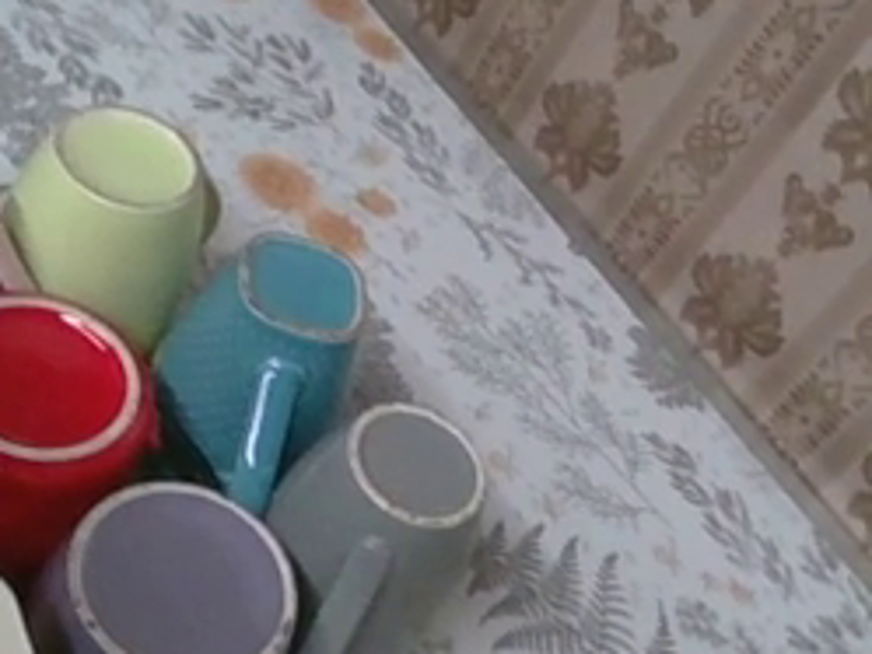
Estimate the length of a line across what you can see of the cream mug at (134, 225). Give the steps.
True size ~ 7.4 cm
Endpoints: (29, 163), (198, 264)
Size in the image = sqrt((198 - 29)**2 + (264 - 163)**2) = 197 px
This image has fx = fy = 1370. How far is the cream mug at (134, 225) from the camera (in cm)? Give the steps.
Distance = focal length * true size / size in the image = 1370 * 7.4 / 197 = 51.5 cm
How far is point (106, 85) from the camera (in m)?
0.700
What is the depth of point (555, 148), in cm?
82.8
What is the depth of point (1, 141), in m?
0.643
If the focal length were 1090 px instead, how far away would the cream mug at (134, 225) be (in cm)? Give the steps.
Distance = focal length * true size / size in the image = 1090 * 7.4 / 197 = 40.9 cm
